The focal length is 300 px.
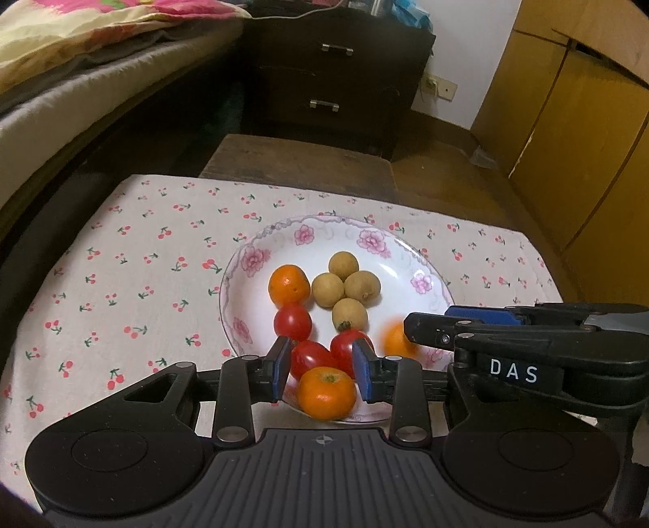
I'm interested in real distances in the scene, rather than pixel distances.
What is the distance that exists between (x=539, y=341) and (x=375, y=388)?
6.4cm

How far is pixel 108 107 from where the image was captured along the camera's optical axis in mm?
256

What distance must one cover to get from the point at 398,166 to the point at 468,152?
526 mm

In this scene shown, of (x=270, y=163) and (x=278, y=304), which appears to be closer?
(x=278, y=304)

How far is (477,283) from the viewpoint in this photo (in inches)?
12.27

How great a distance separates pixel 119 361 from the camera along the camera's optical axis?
179 mm

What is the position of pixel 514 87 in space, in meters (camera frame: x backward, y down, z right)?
(-0.870, -0.754, 0.773)

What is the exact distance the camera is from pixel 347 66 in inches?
30.24

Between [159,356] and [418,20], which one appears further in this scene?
[418,20]

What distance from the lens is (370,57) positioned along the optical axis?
74.1 centimetres

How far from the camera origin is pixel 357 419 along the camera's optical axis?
16.3 cm

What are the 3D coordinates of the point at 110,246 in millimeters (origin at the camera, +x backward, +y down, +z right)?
(-241, -27, -208)

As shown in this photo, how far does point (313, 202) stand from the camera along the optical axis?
339 mm

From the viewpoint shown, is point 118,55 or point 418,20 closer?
point 118,55

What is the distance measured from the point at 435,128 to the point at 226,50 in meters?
1.03

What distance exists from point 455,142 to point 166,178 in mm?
1394

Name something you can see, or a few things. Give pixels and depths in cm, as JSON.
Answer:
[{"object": "blurred orange", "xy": [395, 339], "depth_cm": 20.2}, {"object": "white flowered plate", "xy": [377, 243], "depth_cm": 28.4}, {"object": "cherry-print cloth", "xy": [121, 264], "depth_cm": 23.4}, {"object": "sharp orange", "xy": [326, 392], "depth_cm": 14.7}]

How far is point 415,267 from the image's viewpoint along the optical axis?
27.0 cm
